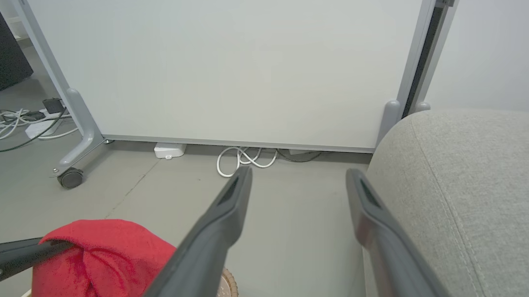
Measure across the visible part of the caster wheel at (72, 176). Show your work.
Physical span ~ 6.5 cm
Edge pixels: (61, 185), (81, 171)
Span in pixels = sqrt((81 - 61)**2 + (185 - 171)**2) = 24 px
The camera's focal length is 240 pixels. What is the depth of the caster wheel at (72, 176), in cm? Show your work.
Distance = focal length * physical span / span in pixels = 240 * 6.5 / 24 = 65.0 cm
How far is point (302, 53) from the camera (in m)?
0.58
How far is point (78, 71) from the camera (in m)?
0.65
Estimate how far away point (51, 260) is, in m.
0.21
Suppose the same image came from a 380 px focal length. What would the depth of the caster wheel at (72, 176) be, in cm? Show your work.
Distance = focal length * physical span / span in pixels = 380 * 6.5 / 24 = 102.9 cm
